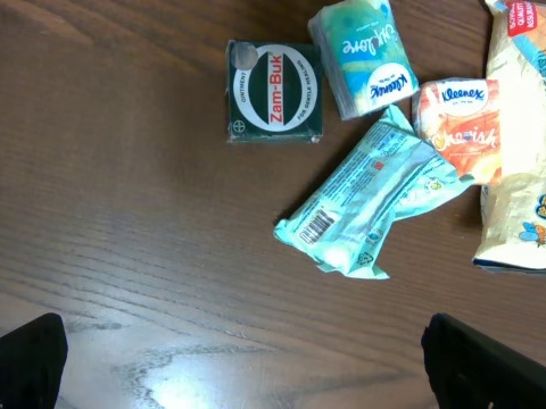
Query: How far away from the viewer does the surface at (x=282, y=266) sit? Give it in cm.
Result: 27.0 centimetres
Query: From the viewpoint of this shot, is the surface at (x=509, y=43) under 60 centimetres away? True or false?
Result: true
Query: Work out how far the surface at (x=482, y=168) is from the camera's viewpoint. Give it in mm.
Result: 265 millimetres
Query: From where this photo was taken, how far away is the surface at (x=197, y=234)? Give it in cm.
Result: 25.7 centimetres
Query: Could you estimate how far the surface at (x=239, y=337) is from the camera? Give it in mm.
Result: 265 millimetres
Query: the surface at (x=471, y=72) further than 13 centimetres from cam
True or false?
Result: true
